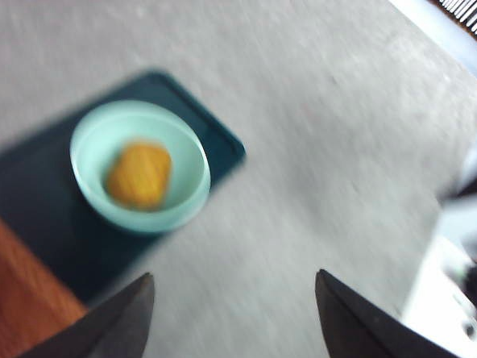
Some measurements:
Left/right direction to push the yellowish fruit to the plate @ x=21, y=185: left.
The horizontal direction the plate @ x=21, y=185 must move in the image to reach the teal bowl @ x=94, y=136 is right.
